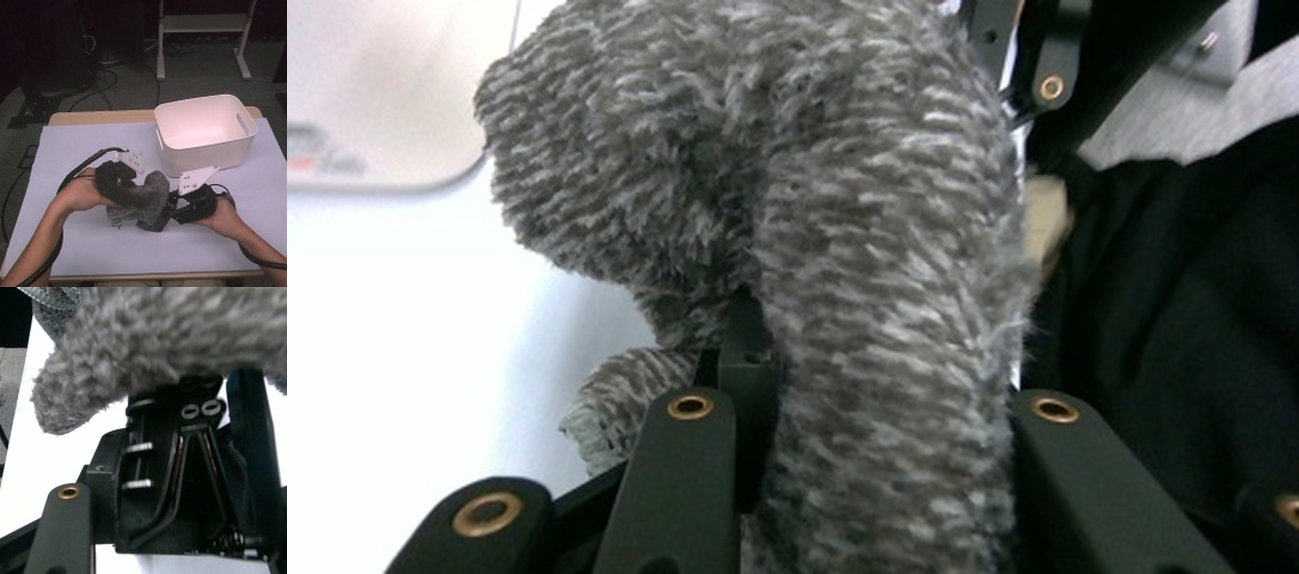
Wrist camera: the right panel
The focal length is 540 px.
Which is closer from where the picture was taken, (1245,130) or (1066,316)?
(1066,316)

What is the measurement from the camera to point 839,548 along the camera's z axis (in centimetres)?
6.7

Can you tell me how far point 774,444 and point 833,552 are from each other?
0.053 feet

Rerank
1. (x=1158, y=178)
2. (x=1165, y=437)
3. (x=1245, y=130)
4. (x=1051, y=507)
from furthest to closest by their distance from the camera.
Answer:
(x=1245, y=130) → (x=1158, y=178) → (x=1165, y=437) → (x=1051, y=507)

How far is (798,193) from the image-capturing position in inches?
2.90

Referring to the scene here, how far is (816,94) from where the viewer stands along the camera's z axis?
0.243 feet

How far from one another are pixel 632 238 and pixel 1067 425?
0.074 meters

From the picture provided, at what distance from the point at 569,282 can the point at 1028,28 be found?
0.200 m

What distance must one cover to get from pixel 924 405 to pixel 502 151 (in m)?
0.081

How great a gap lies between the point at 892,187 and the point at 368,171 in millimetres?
254

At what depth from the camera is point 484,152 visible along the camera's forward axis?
0.249 meters

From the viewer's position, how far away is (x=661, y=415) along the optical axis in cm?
7.2

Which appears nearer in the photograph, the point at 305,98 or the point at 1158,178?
the point at 305,98

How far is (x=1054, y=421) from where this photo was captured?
7.2cm

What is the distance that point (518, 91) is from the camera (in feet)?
0.294

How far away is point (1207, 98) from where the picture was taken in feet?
3.997

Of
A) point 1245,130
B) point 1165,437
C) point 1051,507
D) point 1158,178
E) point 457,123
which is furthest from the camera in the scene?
point 1245,130

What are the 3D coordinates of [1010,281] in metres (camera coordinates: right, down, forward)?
(0.030, -0.001, 0.076)

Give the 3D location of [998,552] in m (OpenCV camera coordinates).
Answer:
(0.025, 0.032, 0.065)

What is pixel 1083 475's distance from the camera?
6.1 centimetres

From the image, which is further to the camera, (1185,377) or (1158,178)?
(1158,178)

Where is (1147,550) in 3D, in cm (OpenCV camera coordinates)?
(3.4, 2.5, 5.1)

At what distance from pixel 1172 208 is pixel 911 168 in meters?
0.382
